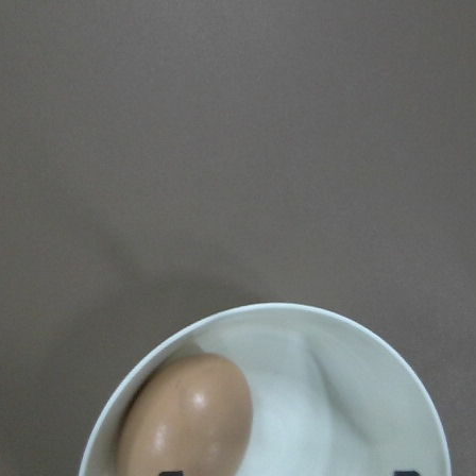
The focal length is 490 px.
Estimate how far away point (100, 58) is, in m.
0.201
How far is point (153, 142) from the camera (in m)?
0.202
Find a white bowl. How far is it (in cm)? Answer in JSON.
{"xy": [341, 406], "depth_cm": 19.9}
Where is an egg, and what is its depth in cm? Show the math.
Position in the image: (187, 422)
Opposite edges: (126, 414), (251, 414)
Size in pixels = 251 - 126 = 125 px
True size ≈ 4.3 cm
Depth = focal length × true size / size in pixels = 490 × 4.3 / 125 = 16.9 cm
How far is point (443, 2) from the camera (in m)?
0.227
